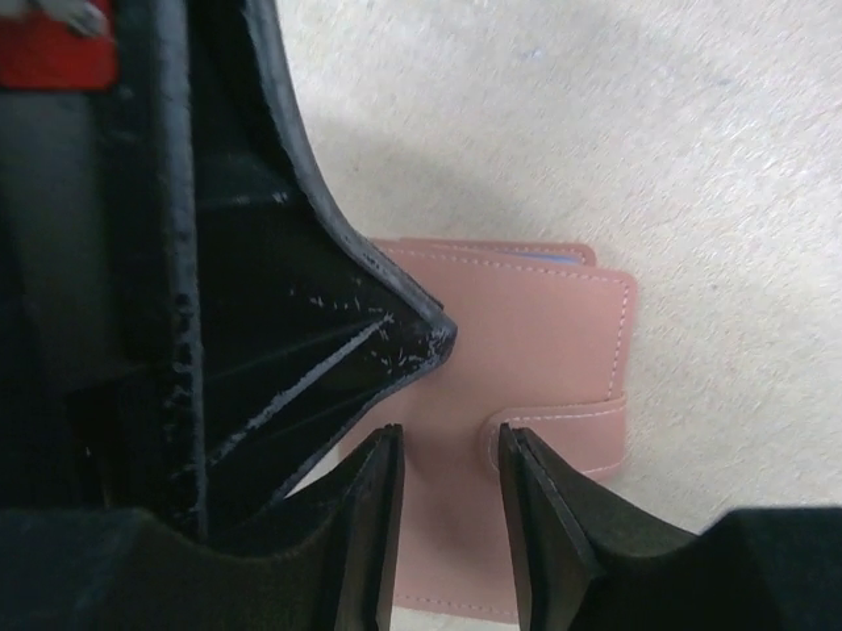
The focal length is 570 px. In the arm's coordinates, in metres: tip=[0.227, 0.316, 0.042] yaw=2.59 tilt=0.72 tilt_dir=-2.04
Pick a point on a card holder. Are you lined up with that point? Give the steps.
Card holder: at (538, 308)
Spot straight below the gripper: (459, 407)
Error right in the picture: about 0.023 m
Error up in the picture: about 0.029 m
Picture right, in the arm's axes = (cos(yaw), sin(yaw)) = (cos(2.59), sin(2.59)) = (-0.852, 0.524)
Picture up, in the arm's axes = (-sin(yaw), cos(yaw)) = (-0.524, -0.852)
Move = error right * picture right + error up * picture up = 0.023 * (-0.852, 0.524) + 0.029 * (-0.524, -0.852) = (-0.035, -0.013) m
Goal = tip + move = (0.227, 0.316) + (-0.035, -0.013) = (0.192, 0.303) m
Length of the move = sqrt((-0.035)^2 + (-0.013)^2) = 0.037 m
Lined up (within 0.02 m)? 0.037 >= 0.02, so no
